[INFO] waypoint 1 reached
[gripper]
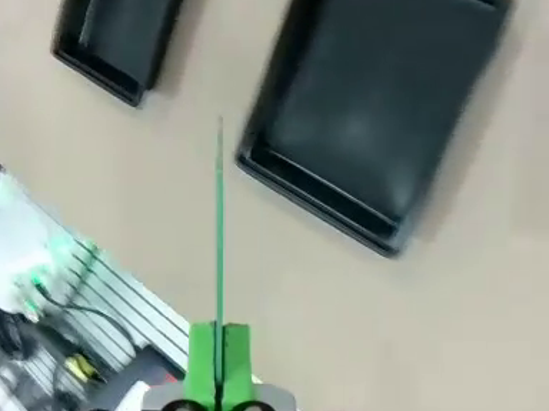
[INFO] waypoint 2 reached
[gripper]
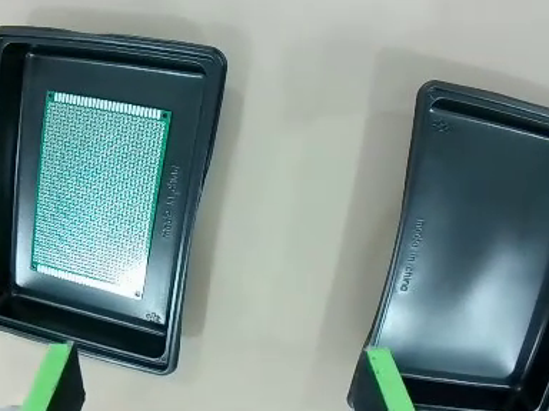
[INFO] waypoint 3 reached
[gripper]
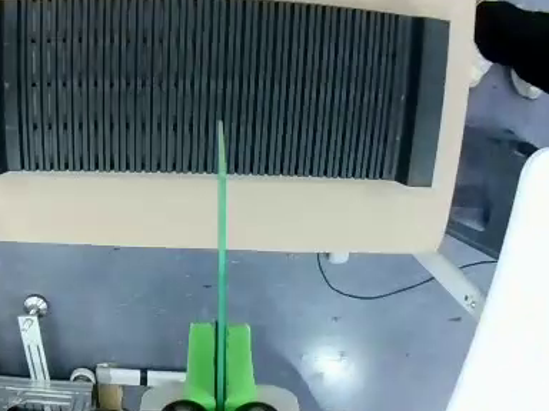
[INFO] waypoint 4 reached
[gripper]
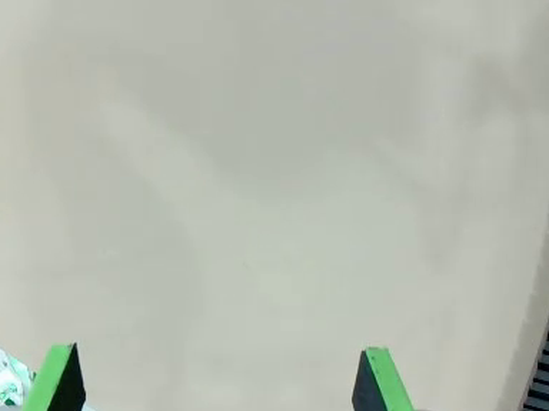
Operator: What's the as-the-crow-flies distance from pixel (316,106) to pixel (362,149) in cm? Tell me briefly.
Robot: Estimated: 3 centimetres.
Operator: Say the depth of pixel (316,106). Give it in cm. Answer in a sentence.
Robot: It's roughly 27 centimetres from the lens.
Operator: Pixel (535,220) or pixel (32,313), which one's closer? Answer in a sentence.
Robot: The nearer one is pixel (535,220).
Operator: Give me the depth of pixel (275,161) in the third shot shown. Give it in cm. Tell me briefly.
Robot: About 53 centimetres.
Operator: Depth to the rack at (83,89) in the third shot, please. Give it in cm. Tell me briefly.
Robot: Maybe 47 centimetres.
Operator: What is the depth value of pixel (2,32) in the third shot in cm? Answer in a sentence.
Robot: It's roughly 43 centimetres from the lens.
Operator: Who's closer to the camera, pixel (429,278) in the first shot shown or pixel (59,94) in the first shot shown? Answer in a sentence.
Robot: The nearer one is pixel (429,278) in the first shot shown.
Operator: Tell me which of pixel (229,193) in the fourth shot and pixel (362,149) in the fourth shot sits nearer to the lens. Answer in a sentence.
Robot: Pixel (362,149) in the fourth shot is nearer.
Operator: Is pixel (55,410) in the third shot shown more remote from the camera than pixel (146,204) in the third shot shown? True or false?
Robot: true
